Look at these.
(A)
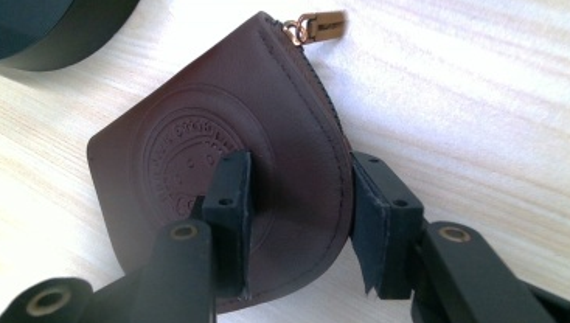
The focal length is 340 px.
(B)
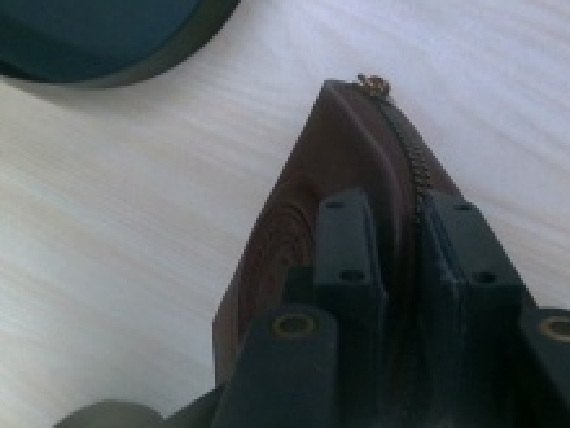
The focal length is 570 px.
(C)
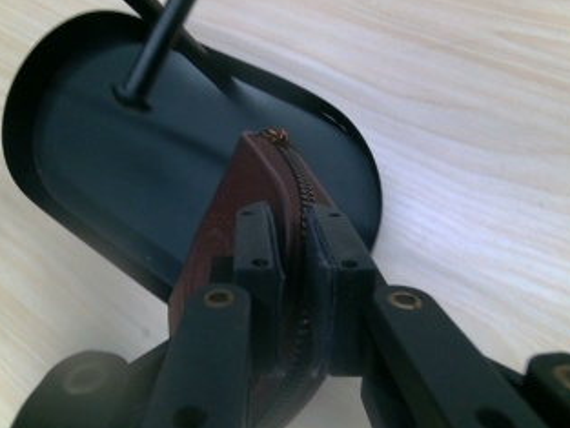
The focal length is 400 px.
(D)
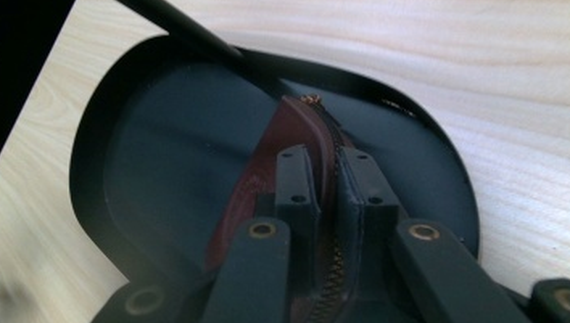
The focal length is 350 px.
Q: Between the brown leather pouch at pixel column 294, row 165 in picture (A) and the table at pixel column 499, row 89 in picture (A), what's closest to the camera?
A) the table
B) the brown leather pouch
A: B
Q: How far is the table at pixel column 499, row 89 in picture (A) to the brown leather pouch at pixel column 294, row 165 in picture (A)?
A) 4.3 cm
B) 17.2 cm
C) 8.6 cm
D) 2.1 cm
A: C
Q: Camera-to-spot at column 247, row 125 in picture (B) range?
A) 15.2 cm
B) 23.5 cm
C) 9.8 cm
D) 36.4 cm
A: B
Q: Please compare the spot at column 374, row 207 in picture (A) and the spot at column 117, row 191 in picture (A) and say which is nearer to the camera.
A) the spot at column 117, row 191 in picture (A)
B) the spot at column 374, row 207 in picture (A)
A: B
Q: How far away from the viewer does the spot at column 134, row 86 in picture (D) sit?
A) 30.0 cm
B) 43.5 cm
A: A
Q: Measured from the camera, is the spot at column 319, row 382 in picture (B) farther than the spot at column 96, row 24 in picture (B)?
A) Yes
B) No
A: B
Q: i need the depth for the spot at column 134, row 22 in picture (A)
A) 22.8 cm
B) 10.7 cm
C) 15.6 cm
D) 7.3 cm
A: C
